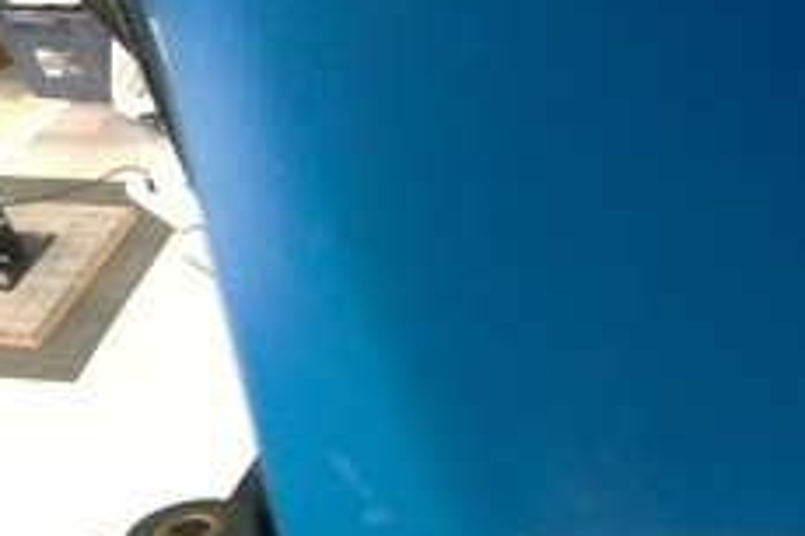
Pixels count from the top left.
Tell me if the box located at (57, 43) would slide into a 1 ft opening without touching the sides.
Yep.
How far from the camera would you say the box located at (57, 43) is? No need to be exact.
The range from the camera to the box located at (57, 43) is 6 ft.
